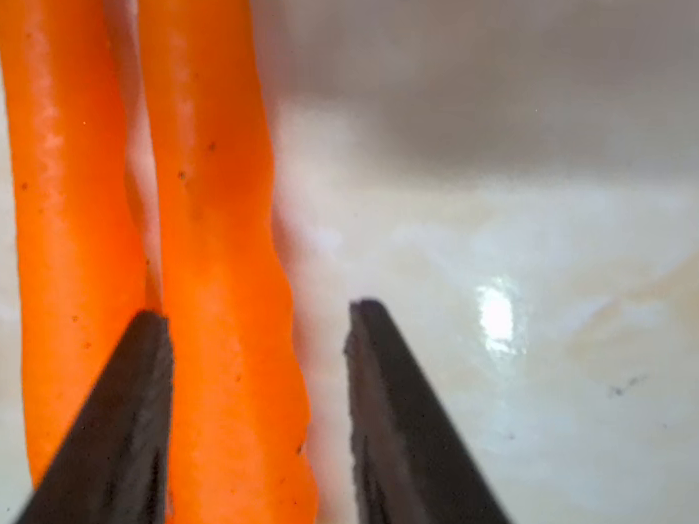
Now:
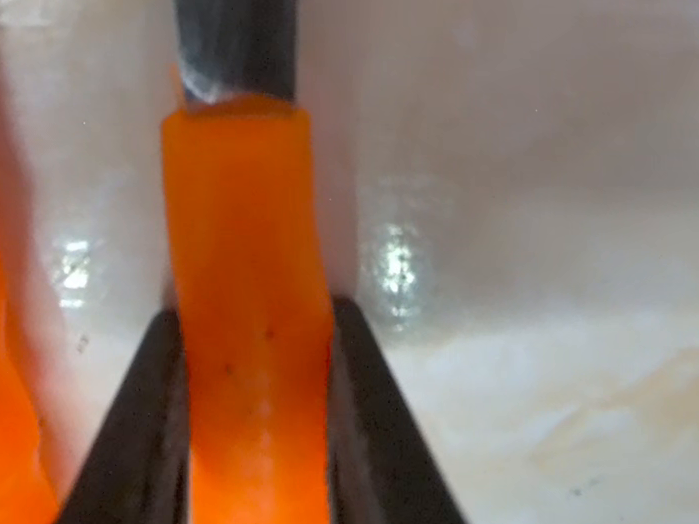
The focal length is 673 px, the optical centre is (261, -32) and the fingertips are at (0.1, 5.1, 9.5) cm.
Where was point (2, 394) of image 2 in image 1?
[118, 213]
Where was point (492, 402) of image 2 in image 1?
[531, 286]
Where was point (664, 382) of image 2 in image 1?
[693, 276]
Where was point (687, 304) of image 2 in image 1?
out of view
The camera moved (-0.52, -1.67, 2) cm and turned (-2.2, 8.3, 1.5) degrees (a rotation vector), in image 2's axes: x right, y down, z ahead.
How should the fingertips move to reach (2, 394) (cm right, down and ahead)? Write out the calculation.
Match in image 1: (118, 213)
Lens distortion: small
With the camera's turn undone = (118, 213) rotated by (2.2, -8.3, -1.5) degrees = (21, 199)
Disparity in y = 199 - 394 = -195 px
Pixels from centre = 199 - (-32) = 231 px
Depth = (focal length * move down - pixels from centre * move ahead) / disparity = (673 * (-1.67) - 231 * 2) / (-195) = (-1123.91 - 462) / (-195) = -1585.91 / (-195) = 8.1 cm
Right of the camera ≈ -3.1 cm
Down from the camera ≈ 4.8 cm
Offset = (right, down, depth) - fingertips = (-3.1, 4.8, 8.1) - (0.1, 5.1, 9.5) = (-3.2, -0.3, -1.4) cm
Between the fingers? maybe
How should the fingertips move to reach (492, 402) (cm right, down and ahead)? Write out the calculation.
Match in image 1: (531, 286)
Lens distortion: small
With the camera's turn undone = (531, 286) rotated by (2.2, -8.3, -1.5) degrees = (427, 236)
Disparity in y = 236 - 402 = -166 px
Pixels from centre = 236 - (-32) = 268 px
Depth = (focal length * move down - pixels from centre * move ahead) / disparity = (673 * (-1.67) - 268 * 2) / (-166) = (-1123.91 - 536) / (-166) = -1659.91 / (-166) = 10.0 cm
Right of the camera ≈ 3.5 cm
Down from the camera ≈ 6.0 cm
Offset = (right, down, depth) - fingertips = (3.5, 6.0, 10.0) - (0.1, 5.1, 9.5) = (3.4, 0.9, 0.5) cm
Between the fingers? maybe
